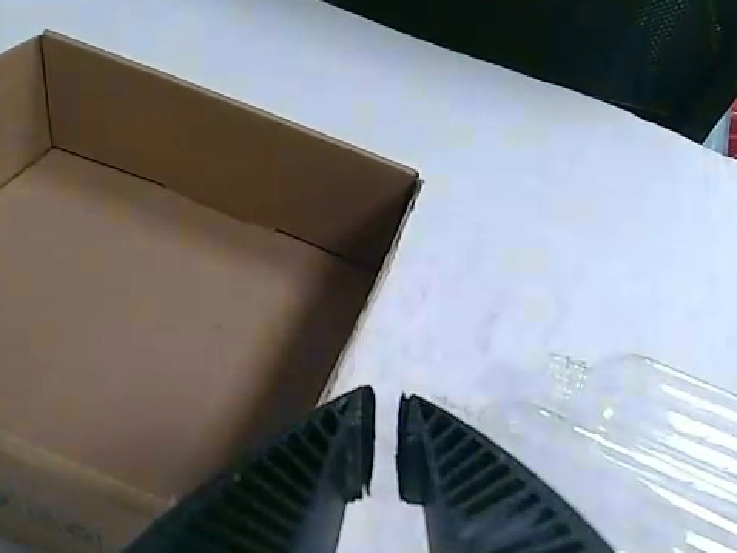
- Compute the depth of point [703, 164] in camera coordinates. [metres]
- Somewhere near 0.440 metres.
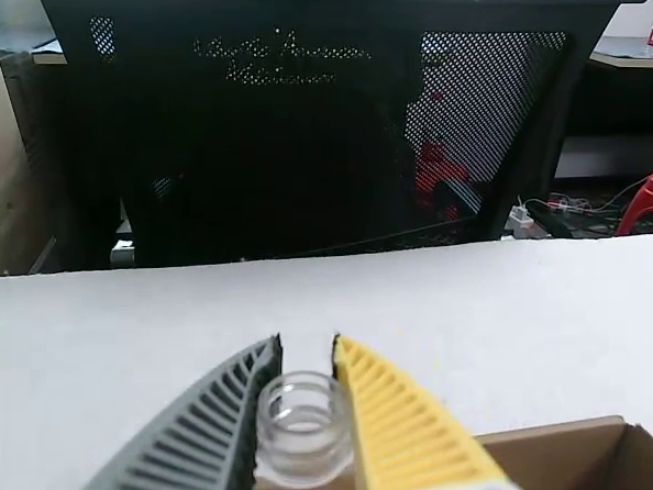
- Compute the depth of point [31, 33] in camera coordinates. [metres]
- Somewhere near 1.591 metres.
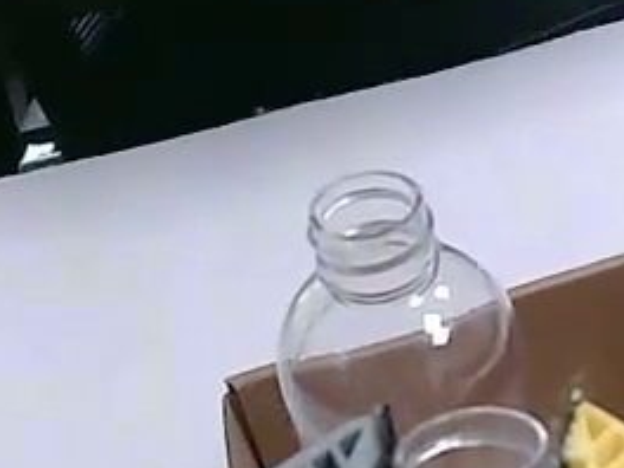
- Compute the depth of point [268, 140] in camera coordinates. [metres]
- Somewhere near 0.460 metres.
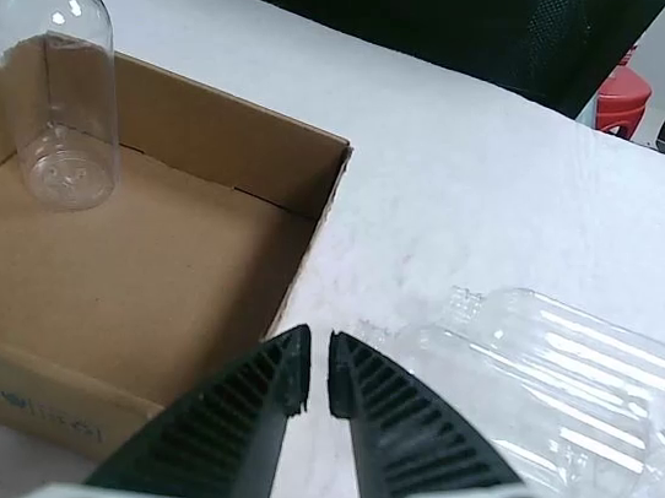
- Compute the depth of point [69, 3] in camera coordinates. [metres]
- Somewhere near 0.215 metres.
